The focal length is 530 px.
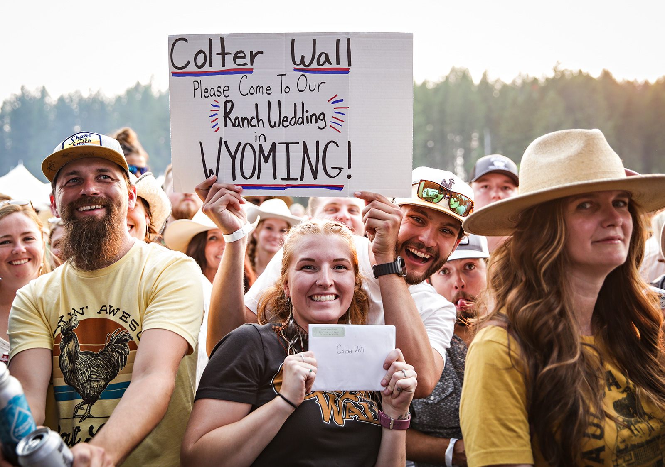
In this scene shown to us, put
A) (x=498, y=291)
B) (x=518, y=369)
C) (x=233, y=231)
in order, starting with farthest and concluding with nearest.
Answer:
1. (x=233, y=231)
2. (x=498, y=291)
3. (x=518, y=369)

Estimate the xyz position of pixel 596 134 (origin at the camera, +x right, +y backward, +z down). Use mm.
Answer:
(1120, -2271, -420)

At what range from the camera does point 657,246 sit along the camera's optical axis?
5.21 m

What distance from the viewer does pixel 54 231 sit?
16.3 feet

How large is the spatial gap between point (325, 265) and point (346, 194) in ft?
1.34

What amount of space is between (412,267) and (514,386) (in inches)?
54.0

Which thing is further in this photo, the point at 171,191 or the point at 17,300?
the point at 171,191

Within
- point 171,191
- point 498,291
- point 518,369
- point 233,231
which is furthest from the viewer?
point 171,191

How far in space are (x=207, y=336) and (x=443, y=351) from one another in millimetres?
1318

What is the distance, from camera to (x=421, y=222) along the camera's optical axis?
3.38 meters

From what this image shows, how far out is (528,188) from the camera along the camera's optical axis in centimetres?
228

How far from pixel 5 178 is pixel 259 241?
467 centimetres

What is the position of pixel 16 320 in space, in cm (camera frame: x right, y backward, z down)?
(-155, -262, 43)

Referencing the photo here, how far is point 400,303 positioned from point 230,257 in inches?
38.3

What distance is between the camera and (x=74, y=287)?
8.87ft

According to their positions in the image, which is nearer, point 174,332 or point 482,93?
point 174,332

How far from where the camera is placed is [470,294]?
161 inches

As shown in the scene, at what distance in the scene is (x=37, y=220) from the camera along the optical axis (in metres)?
3.87

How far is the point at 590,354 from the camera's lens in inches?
85.4

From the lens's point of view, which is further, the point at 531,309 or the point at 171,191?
the point at 171,191

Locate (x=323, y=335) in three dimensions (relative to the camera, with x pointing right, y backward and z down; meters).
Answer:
(-0.04, -2.38, 0.45)

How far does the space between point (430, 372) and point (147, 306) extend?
145 centimetres

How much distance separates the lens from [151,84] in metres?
71.2
